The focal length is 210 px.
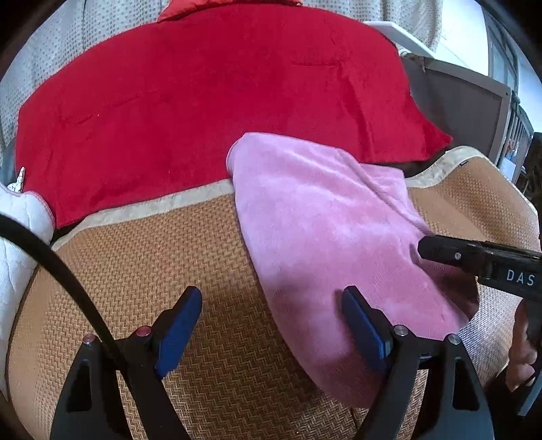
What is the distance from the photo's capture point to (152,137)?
350 mm

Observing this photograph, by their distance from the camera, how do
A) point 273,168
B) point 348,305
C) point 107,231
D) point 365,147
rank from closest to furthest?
point 348,305 < point 273,168 < point 107,231 < point 365,147

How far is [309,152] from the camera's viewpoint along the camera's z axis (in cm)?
23.4

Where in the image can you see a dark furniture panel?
(467,102)

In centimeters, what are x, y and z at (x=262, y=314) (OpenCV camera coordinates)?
(-0.8, 7.9, 18.8)

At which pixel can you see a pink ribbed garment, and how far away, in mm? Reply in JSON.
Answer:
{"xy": [322, 220], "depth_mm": 175}

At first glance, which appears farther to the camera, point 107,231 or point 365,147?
point 365,147

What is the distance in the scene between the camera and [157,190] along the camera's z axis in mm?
367

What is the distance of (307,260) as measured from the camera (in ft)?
0.500

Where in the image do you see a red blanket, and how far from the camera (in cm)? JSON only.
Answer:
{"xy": [203, 102], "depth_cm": 36.0}

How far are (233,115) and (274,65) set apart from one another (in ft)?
0.548

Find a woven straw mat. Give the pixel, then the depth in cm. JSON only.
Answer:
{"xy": [152, 264], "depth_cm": 24.6}

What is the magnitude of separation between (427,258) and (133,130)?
527mm

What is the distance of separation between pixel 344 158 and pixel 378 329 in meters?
0.220

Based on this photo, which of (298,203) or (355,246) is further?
(298,203)

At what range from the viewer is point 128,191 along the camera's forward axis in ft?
1.155

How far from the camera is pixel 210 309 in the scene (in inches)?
7.68

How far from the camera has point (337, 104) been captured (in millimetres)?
398

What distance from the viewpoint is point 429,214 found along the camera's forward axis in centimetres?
31.1

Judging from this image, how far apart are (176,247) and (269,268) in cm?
16.0

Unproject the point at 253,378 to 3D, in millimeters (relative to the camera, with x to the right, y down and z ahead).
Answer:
(-14, 125, 144)
